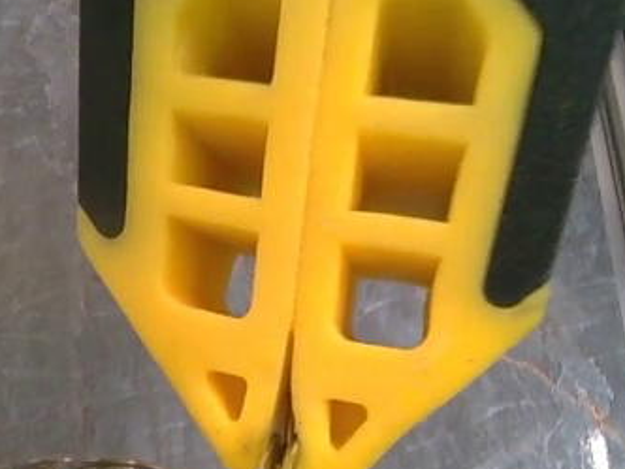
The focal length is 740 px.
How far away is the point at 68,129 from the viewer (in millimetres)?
396

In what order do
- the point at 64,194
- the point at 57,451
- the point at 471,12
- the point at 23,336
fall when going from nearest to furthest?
the point at 471,12, the point at 57,451, the point at 23,336, the point at 64,194

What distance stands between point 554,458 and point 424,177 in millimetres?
237

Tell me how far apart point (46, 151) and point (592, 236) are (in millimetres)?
272

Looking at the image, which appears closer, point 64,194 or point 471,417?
point 471,417

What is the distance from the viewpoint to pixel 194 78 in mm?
76

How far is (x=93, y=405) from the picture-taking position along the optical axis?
0.30 metres

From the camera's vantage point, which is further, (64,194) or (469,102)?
(64,194)

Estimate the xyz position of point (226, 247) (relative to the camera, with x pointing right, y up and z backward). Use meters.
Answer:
(-0.010, -0.002, -0.089)

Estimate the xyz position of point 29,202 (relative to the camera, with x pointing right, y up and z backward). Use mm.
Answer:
(-144, 17, -364)

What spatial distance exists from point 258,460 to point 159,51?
0.05m

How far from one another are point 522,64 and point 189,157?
3.5cm

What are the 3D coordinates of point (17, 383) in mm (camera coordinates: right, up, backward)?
(-127, -64, -304)

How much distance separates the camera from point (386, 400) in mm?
80

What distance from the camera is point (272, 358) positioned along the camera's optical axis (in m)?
0.08

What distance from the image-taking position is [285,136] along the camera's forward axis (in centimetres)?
7.5

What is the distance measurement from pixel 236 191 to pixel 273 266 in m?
0.02

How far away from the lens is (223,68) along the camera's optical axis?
85 millimetres

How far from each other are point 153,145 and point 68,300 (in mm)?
271

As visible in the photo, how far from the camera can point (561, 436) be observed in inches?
11.48

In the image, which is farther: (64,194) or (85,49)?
(64,194)

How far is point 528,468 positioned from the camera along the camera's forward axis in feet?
0.93

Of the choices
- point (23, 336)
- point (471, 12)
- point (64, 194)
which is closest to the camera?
point (471, 12)
